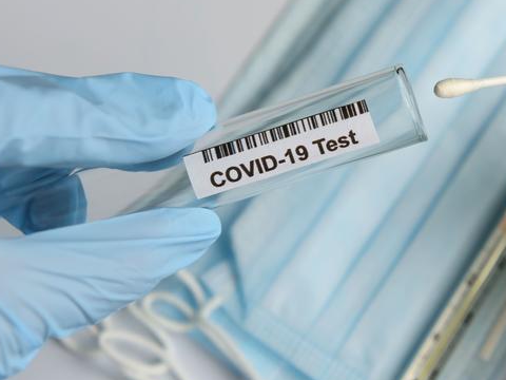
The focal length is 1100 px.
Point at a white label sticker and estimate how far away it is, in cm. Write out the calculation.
Pixel: (280, 148)
Edges: (190, 177), (371, 120)
Apparent size = √((371 − 190)² + (177 − 120)²) = 190 px
True size ≈ 4.4 cm
Depth = focal length × true size / apparent size = 1100 × 4.4 / 190 = 25.5 cm
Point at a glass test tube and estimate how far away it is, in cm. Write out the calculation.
Pixel: (263, 149)
Edges: (51, 215), (414, 101)
Apparent size = √((414 − 51)² + (215 − 101)²) = 380 px
True size ≈ 8.9 cm
Depth = focal length × true size / apparent size = 1100 × 8.9 / 380 = 25.8 cm
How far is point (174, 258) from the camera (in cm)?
27.0
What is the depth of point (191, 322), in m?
0.32
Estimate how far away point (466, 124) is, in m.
0.33
